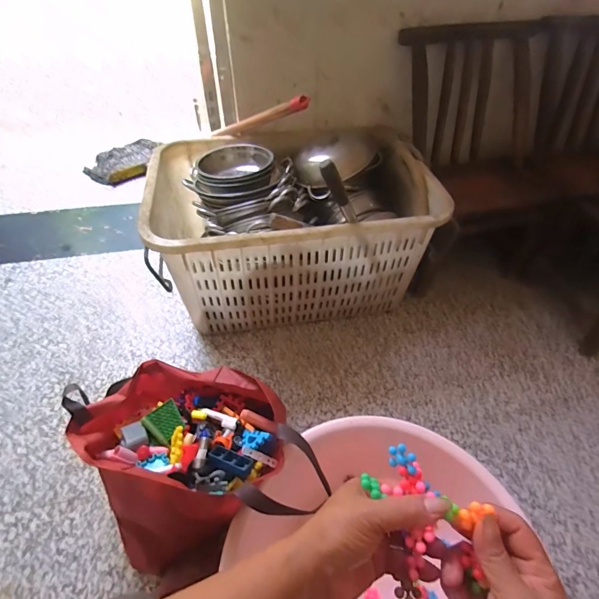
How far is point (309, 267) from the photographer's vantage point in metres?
0.834

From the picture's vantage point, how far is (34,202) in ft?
5.173

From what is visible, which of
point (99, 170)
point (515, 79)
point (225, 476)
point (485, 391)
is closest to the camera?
point (225, 476)

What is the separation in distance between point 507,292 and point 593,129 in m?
0.577

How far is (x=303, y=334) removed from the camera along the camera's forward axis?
1.034 metres

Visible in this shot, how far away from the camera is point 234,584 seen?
10.25 inches

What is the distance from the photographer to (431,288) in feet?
3.738

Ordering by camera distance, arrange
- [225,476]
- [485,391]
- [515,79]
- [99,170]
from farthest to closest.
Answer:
[99,170] > [515,79] > [485,391] > [225,476]

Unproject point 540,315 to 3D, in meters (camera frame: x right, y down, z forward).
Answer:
(0.751, 0.049, 1.111)

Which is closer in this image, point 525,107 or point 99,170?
point 525,107

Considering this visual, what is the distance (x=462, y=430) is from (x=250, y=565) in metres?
0.731

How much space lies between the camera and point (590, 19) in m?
1.006

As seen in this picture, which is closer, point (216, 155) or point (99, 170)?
point (216, 155)

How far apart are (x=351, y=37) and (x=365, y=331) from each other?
801 millimetres

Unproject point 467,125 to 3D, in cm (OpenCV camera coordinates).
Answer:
(51.4, -53.2, 108.9)

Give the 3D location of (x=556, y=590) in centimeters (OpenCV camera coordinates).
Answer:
(17.7, 20.1, 24.7)

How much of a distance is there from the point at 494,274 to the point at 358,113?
693 mm

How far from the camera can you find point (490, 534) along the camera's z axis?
25.9cm

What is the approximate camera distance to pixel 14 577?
2.174ft

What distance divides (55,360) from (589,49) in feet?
5.780

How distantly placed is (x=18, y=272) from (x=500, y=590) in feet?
4.832

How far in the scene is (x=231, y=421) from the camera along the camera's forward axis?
63.1cm

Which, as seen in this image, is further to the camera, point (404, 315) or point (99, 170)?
point (99, 170)
